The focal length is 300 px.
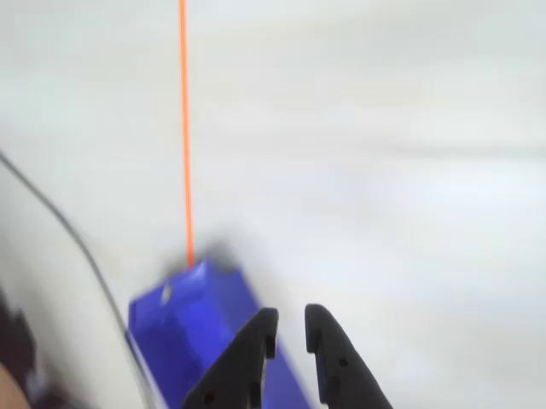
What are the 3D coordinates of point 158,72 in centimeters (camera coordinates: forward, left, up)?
(32.9, 10.0, 16.8)

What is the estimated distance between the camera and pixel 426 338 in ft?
0.719

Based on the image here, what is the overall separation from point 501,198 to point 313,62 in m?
0.176

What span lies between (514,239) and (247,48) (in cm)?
26.6

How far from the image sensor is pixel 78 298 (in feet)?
1.369

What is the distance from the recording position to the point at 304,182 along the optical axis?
0.260 meters

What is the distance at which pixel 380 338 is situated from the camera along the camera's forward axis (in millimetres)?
235

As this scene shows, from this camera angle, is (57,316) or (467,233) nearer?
(467,233)

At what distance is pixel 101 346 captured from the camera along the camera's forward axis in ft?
1.366

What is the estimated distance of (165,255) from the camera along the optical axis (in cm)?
33.2

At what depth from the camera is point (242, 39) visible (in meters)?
0.284

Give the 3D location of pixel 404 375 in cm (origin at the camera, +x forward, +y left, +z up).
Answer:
(22.5, -11.8, -11.5)

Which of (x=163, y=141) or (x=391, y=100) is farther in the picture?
(x=163, y=141)

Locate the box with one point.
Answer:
(188, 327)

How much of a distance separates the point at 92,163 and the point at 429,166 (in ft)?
1.211

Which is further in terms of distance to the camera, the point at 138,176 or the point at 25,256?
the point at 25,256

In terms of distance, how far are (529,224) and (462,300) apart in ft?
0.215

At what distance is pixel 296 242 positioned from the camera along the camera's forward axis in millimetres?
266
